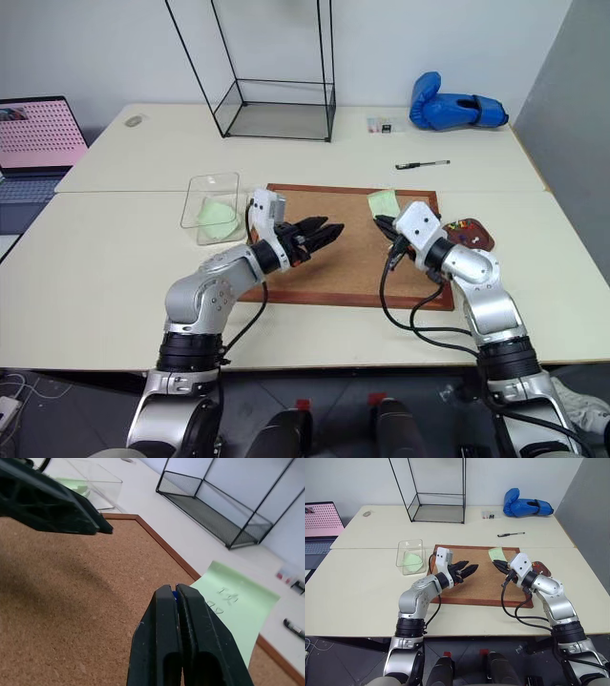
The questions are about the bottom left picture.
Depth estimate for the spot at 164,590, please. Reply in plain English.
Estimated at 8.6 cm.
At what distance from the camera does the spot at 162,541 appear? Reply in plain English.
Estimated at 33.9 cm.
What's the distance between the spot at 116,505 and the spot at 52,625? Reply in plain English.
It comes to 30.3 cm.
